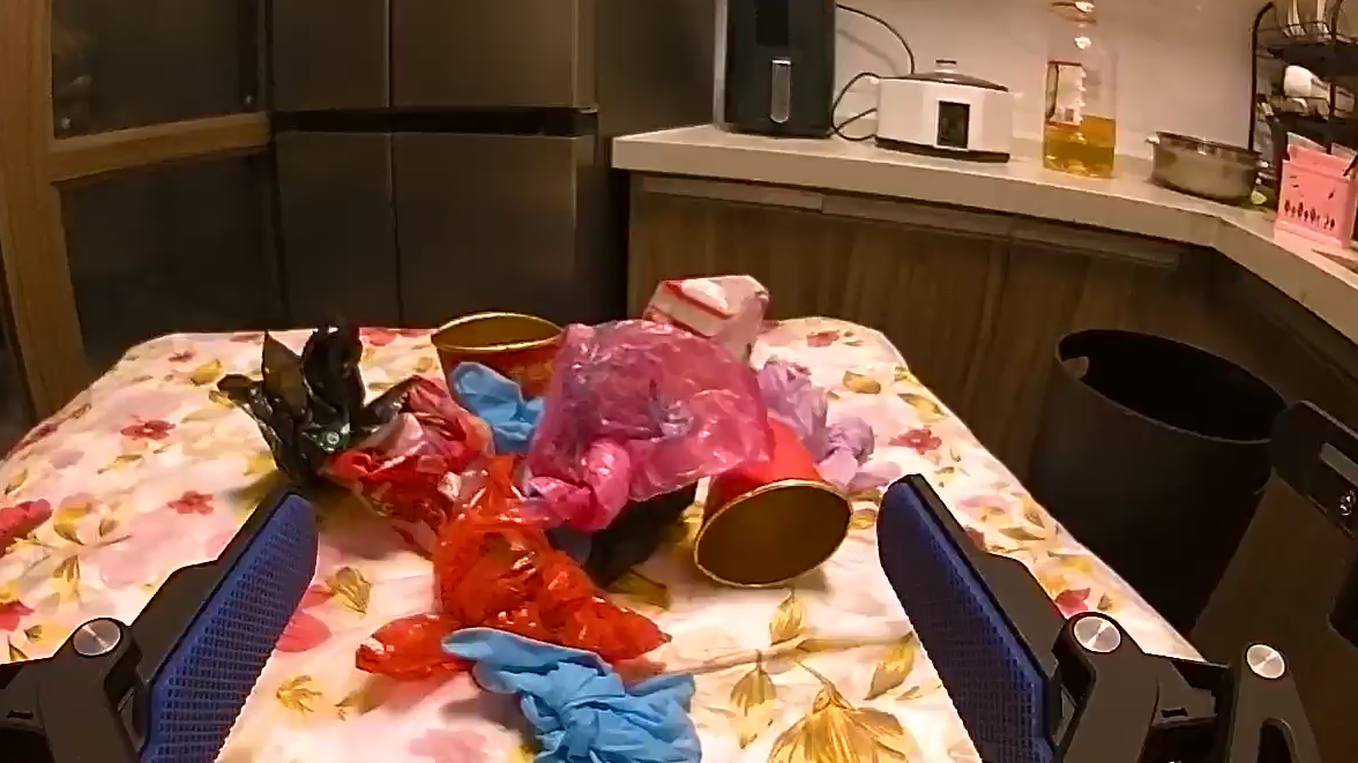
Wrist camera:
will need to grip the pink plastic bag at (648, 409), how wide is it
a. 10.8 centimeters b. 16.6 centimeters c. 25.3 centimeters d. 38.7 centimeters
-> a
